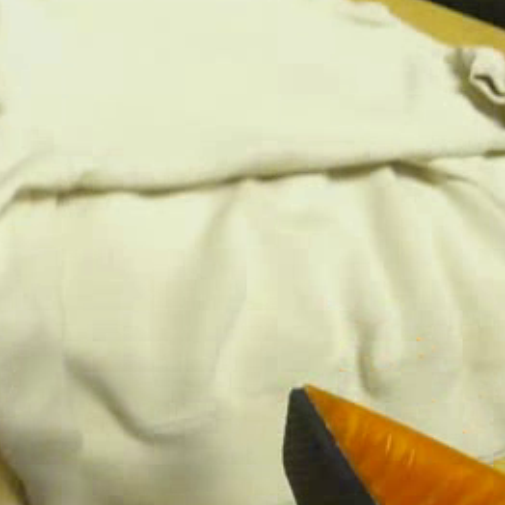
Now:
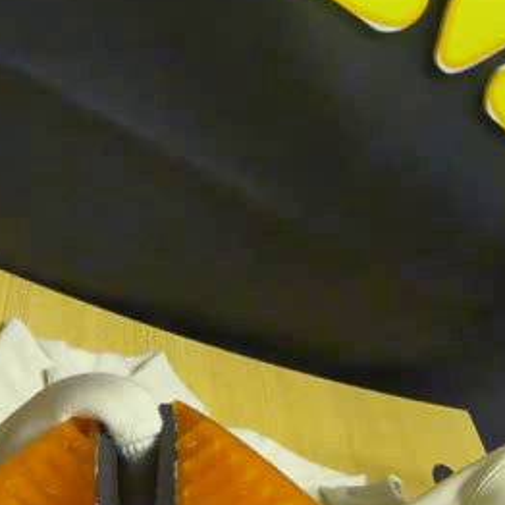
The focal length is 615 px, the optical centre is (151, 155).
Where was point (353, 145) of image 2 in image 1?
out of view
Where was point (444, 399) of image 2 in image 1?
out of view
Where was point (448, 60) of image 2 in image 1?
out of view
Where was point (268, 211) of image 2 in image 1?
out of view
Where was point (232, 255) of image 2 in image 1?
out of view
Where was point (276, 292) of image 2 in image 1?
out of view
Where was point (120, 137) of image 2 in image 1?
out of view
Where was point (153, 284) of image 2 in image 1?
out of view
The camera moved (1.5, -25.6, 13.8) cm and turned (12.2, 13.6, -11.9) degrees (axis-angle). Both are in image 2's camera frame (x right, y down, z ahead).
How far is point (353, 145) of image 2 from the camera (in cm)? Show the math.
In image 1: out of view, so can't triangulate
Depth by eye ≈ 43.3 cm
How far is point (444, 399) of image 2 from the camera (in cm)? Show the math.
In image 1: out of view, so can't triangulate
Depth by eye ≈ 64.8 cm
